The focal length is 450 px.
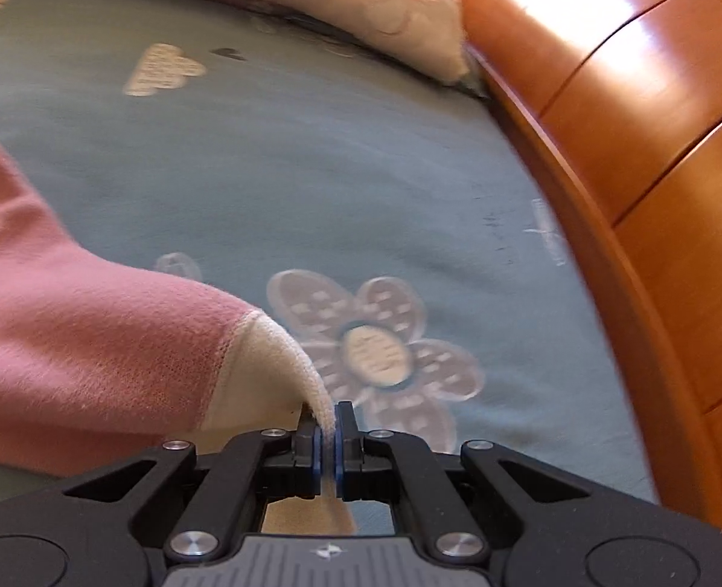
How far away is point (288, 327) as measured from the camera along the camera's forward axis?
27.2 centimetres

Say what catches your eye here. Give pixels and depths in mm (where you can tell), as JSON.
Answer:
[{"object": "wooden headboard", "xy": [675, 165], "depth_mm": 424}, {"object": "pink sleeve", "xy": [11, 305]}]

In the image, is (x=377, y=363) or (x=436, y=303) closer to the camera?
(x=377, y=363)

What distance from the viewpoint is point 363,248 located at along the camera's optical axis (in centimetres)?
35.0

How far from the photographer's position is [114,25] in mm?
425

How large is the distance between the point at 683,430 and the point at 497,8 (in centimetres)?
89.8

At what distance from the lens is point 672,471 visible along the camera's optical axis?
1.104 feet

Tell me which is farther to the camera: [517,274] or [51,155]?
[517,274]

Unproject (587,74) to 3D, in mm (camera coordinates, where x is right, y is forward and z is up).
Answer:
(354, 573, 339)

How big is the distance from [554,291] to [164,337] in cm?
41.4

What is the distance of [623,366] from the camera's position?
0.426 metres

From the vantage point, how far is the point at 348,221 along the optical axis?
0.364 m

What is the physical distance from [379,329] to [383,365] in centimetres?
2.9

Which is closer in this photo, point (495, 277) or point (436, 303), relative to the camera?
point (436, 303)

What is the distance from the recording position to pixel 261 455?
0.086m

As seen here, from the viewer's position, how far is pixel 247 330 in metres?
0.126

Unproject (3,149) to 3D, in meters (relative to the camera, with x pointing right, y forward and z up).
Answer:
(-0.266, 0.246, 0.113)

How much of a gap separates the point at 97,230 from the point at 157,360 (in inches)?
6.85
